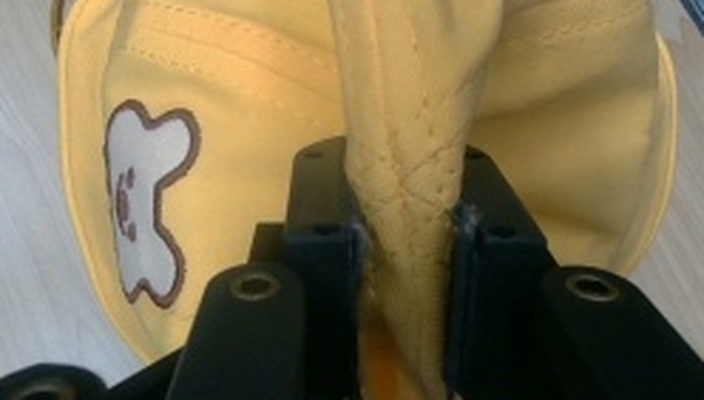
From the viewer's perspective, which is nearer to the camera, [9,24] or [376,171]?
[376,171]

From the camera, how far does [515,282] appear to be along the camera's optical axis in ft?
0.263

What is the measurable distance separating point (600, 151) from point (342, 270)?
91mm

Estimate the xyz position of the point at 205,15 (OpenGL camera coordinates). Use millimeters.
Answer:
(-30, 37, -122)

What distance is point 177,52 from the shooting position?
0.122 m

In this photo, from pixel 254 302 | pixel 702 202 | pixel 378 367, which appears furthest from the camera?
pixel 702 202

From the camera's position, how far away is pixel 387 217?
0.087 meters

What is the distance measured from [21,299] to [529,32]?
0.342 m

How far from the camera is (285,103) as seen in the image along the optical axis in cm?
11.9

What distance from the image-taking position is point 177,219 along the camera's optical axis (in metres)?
0.121

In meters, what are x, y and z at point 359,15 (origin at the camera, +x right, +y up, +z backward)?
(0.001, 0.025, -0.083)

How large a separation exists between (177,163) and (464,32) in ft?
0.203

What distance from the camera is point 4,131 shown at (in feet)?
1.224

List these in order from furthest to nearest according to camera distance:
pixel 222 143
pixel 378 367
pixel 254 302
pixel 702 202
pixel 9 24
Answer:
pixel 702 202
pixel 9 24
pixel 222 143
pixel 378 367
pixel 254 302

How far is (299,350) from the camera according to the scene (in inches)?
2.47

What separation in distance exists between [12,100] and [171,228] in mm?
319

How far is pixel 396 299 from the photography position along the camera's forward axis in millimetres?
90

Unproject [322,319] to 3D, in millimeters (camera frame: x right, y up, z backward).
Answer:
(-4, -15, -80)

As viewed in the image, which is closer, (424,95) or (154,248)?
(424,95)

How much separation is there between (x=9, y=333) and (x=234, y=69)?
313 millimetres

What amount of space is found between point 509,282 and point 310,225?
2.6cm

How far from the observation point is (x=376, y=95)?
0.085m

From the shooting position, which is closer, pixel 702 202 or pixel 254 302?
pixel 254 302
